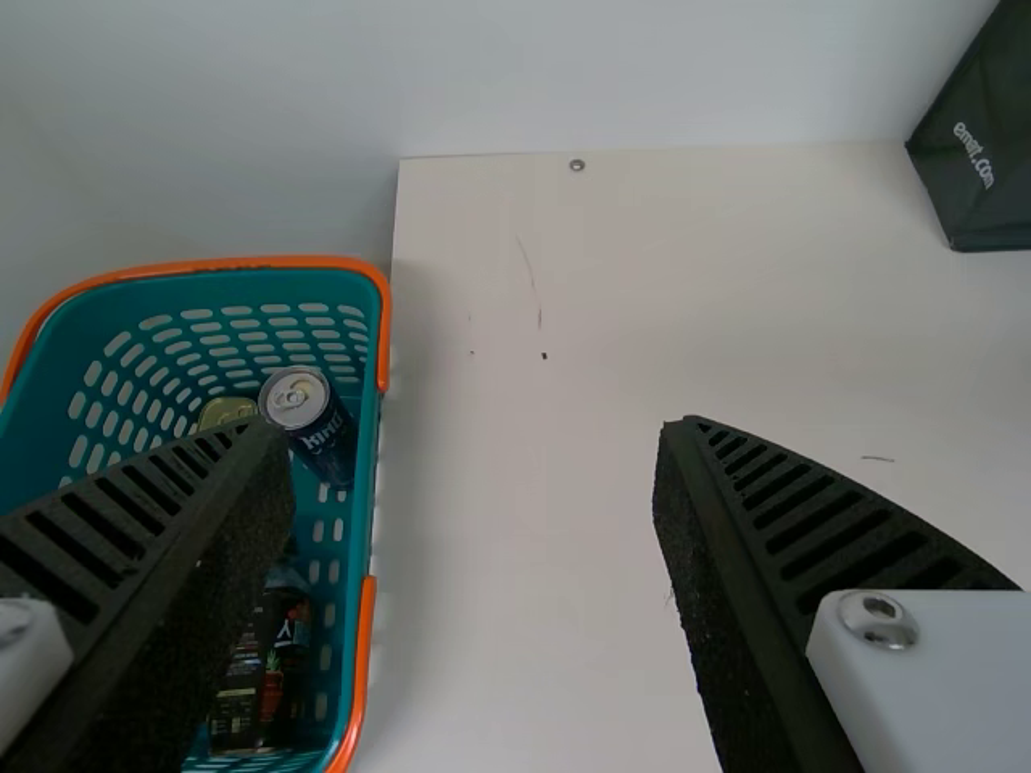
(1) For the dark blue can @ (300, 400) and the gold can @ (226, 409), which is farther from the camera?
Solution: The gold can
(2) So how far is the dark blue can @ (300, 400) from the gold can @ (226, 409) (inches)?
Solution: 6.5 inches
